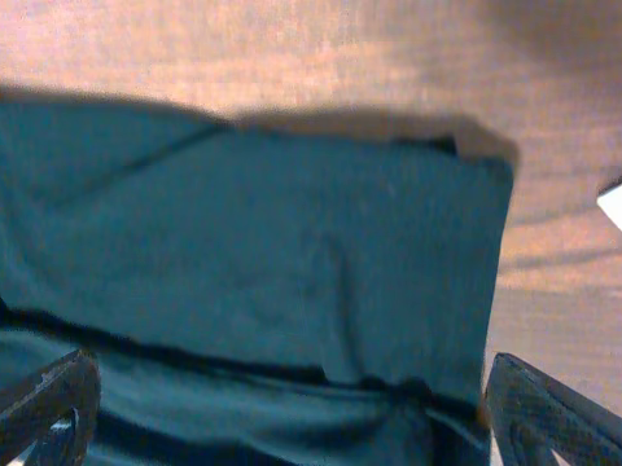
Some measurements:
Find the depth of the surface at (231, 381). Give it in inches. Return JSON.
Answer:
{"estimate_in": 10.9}
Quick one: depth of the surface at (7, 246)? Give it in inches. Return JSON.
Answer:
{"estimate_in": 12.5}
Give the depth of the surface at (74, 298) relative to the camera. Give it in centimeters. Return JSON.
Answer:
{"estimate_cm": 30.5}
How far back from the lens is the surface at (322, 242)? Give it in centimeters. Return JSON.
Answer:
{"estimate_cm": 25.6}
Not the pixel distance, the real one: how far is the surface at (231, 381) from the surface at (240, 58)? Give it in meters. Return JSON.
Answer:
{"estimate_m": 0.208}
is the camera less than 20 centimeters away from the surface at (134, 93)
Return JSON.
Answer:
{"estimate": false}
